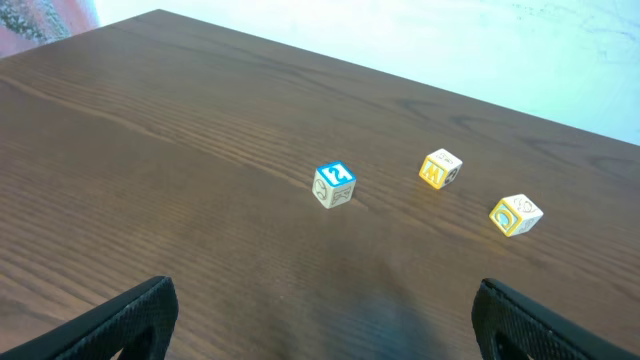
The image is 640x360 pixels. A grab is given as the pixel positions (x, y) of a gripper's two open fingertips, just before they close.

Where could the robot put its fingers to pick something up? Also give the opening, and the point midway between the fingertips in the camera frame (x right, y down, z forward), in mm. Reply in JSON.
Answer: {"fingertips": [[493, 196], [540, 247]], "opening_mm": 69, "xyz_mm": [202, 42, 338]}

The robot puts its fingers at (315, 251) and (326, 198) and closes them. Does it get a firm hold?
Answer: No

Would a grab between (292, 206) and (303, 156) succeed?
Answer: No

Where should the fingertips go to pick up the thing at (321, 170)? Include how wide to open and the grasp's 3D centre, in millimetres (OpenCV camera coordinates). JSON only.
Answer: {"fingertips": [[299, 172], [344, 222]], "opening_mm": 76, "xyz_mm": [-2, 15, 318]}

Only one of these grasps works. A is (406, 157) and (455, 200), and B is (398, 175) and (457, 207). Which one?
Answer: A

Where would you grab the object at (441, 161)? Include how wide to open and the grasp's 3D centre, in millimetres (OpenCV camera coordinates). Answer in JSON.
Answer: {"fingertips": [[413, 162], [461, 185]], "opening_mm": 59, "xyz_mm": [131, -8, 375]}

